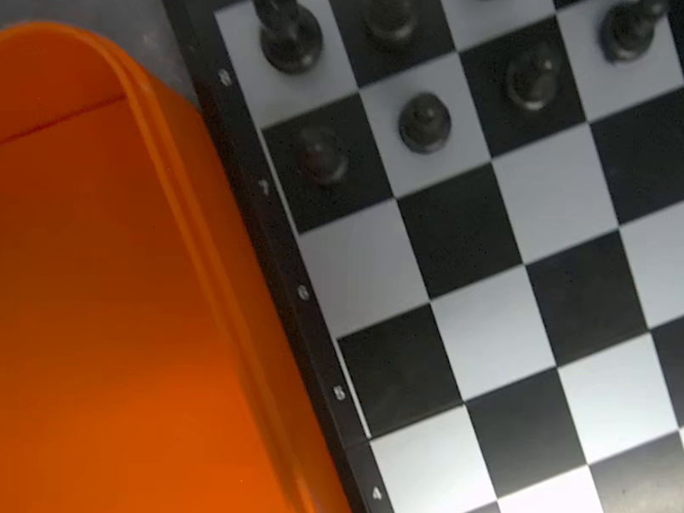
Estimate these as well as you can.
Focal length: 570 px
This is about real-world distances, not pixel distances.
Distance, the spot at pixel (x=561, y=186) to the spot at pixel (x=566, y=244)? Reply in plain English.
The spot at pixel (x=566, y=244) lies at a distance from the spot at pixel (x=561, y=186) of about 1.7 cm.
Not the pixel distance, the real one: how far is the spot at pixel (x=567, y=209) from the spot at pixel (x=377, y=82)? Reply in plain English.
The straight-line distance between the spot at pixel (x=567, y=209) and the spot at pixel (x=377, y=82) is 6.8 cm.
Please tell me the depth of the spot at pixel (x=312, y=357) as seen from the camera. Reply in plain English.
Looking through the camera, the spot at pixel (x=312, y=357) is about 18.0 cm away.
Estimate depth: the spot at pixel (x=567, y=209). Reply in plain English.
By my estimate, the spot at pixel (x=567, y=209) is 17.1 cm from the camera.
